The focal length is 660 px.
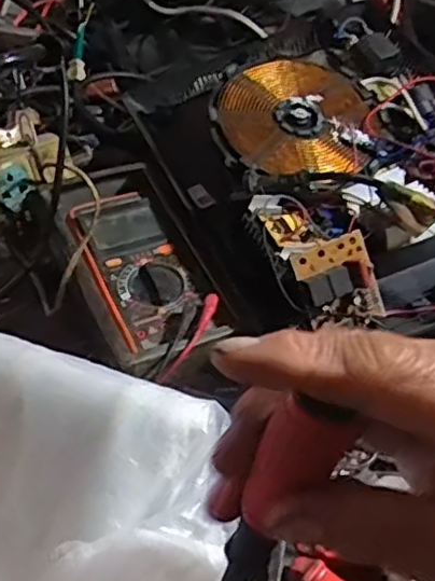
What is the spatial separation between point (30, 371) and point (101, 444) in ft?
0.191

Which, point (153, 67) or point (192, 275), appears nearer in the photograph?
point (192, 275)

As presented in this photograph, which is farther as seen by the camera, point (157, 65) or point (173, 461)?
point (157, 65)

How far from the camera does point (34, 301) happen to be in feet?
2.065

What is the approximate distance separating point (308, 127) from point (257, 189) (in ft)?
0.382

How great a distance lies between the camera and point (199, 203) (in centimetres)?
61.7

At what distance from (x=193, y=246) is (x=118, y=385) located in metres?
0.232

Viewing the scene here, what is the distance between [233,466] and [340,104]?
51.0cm

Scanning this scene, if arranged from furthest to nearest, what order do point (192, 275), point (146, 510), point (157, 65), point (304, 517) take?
point (157, 65) → point (192, 275) → point (146, 510) → point (304, 517)

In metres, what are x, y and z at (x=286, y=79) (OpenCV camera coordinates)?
(0.067, -0.205, 0.645)

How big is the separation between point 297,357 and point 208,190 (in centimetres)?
45.5

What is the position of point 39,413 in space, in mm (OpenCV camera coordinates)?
(-92, 63, 339)

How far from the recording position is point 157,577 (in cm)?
27.8

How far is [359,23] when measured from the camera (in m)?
0.730

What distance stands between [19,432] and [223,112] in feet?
1.180

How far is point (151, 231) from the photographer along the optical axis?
0.574 m

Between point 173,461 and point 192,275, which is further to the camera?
point 192,275

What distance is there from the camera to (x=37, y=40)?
48.7 centimetres

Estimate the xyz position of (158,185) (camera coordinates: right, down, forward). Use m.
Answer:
(-0.054, -0.095, 0.601)

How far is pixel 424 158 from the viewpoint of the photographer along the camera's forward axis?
58.0 centimetres

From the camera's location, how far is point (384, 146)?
610 mm

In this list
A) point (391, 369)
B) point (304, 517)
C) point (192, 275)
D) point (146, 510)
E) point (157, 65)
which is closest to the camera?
point (391, 369)

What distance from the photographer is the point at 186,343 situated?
0.491 meters
